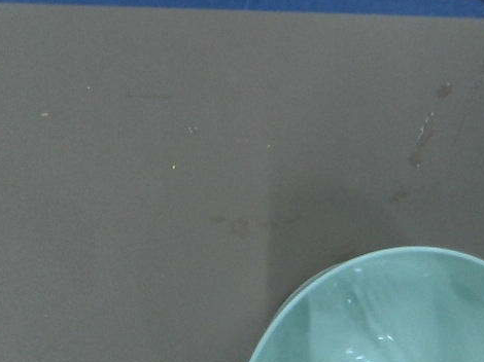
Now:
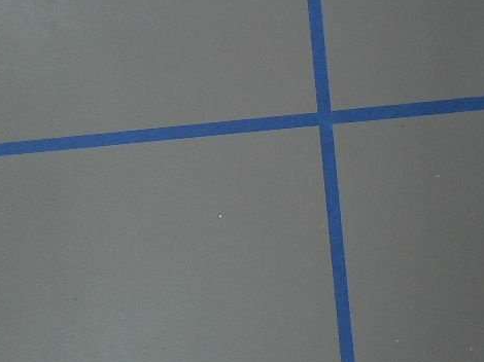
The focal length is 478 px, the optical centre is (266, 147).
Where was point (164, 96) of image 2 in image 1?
out of view
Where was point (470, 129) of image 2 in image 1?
[113, 39]
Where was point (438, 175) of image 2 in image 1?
[46, 115]
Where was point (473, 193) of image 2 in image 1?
[105, 154]
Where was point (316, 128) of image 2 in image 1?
out of view
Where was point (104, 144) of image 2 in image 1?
out of view
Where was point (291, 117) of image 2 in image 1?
out of view
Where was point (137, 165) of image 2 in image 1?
out of view
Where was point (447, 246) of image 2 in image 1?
[48, 246]
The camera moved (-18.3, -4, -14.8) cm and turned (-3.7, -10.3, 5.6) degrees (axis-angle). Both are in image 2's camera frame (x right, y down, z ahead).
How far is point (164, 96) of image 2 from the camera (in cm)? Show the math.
Match in image 1: out of view, so can't triangulate
Depth by eye ≈ 37.2 cm
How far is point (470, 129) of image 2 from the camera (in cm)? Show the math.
Match in image 1: (113, 39)
Lens distortion: small
With the camera's turn undone = (113, 39) rotated by (3.7, 10.3, -5.6) degrees = (191, 22)
Parallax in x = 191 - 470 = -279 px
Pixels from centre = 191 - 266 = -75 px
Depth = (focal length * move right - pixels from centre * move ahead) / parallax = (478 * (-18.3) - (-75) * (-14.8)) / (-279) = (-8747.4 - 1110) / (-279) = -9857.4 / (-279) = 35.3 cm
